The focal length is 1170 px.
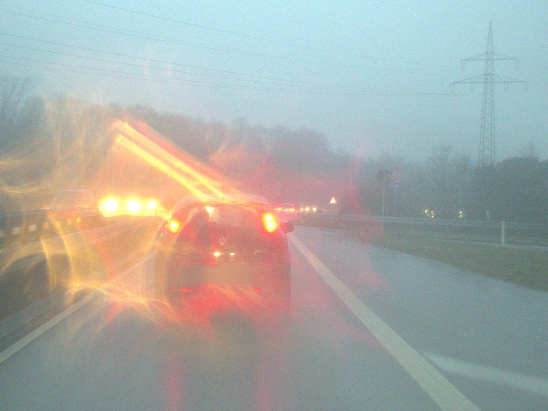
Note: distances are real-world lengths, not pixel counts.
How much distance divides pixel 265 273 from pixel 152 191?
152 cm

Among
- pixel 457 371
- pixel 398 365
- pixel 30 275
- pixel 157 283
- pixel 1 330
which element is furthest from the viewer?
pixel 30 275

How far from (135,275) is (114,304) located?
0.41 meters

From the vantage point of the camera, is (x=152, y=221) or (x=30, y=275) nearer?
(x=152, y=221)

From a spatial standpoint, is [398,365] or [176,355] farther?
[176,355]

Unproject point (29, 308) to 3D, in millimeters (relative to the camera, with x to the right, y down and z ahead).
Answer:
(-2866, 1206, 13740)

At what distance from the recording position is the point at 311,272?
13.0 m

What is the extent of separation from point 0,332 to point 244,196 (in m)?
3.06

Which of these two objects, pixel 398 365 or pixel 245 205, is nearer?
pixel 398 365

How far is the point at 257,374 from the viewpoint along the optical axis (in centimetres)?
1277

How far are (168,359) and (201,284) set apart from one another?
2.96 ft

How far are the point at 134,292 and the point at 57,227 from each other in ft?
27.8

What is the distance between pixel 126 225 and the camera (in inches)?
500

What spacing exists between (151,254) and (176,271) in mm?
333

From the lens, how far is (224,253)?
1289cm

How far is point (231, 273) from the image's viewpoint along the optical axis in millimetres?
12871

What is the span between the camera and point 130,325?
1247 centimetres

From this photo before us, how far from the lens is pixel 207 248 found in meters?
12.8

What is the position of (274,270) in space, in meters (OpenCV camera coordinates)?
(0.01, 0.70, 12.80)

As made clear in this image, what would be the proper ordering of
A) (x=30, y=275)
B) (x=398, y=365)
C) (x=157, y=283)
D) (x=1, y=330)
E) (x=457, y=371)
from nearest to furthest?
(x=457, y=371), (x=398, y=365), (x=1, y=330), (x=157, y=283), (x=30, y=275)

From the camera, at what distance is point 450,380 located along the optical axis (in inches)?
366

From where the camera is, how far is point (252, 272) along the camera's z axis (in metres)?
12.9

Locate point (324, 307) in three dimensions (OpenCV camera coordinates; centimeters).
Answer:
(55, 111, 1288)
